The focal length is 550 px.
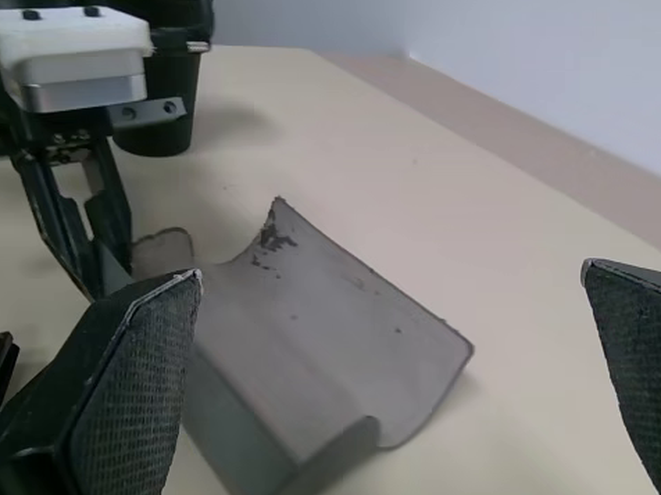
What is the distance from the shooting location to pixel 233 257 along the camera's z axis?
0.32 metres

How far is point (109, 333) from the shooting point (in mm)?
69

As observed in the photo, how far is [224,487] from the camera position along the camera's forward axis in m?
0.20

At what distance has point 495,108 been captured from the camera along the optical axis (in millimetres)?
722

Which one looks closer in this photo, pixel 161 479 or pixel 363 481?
pixel 161 479

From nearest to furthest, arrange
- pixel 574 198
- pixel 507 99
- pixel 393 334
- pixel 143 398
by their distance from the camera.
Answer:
pixel 143 398 → pixel 393 334 → pixel 574 198 → pixel 507 99

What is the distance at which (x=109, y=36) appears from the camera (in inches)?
7.41

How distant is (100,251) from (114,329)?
0.598 feet

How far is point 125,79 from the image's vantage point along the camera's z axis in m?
0.20

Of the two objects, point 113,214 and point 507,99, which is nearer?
point 113,214

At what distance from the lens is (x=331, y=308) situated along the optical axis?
0.29 meters

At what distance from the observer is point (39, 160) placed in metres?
0.23

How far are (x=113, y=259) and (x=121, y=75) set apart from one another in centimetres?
8.0

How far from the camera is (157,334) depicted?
0.08 meters

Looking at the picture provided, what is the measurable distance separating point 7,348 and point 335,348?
0.14 m

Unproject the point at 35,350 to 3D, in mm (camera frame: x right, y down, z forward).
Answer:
(-125, 44, 231)

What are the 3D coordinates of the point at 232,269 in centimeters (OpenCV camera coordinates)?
(-5.4, 1.2, 30.7)

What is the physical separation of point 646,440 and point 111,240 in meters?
0.22

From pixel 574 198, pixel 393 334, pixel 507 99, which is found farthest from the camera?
pixel 507 99

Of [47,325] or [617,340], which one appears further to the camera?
[47,325]

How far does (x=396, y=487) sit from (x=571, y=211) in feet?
1.13

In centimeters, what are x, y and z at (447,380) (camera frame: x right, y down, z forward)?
(5.5, 6.2, 25.4)

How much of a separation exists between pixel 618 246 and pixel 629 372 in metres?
0.40
